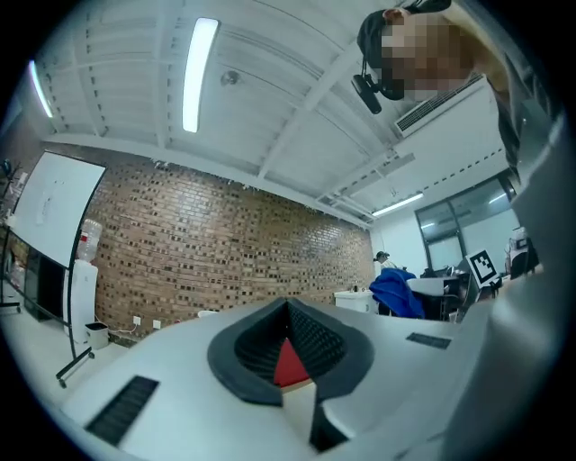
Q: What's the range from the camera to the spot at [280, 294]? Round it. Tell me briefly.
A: The spot at [280, 294] has a depth from the camera of 231 centimetres.
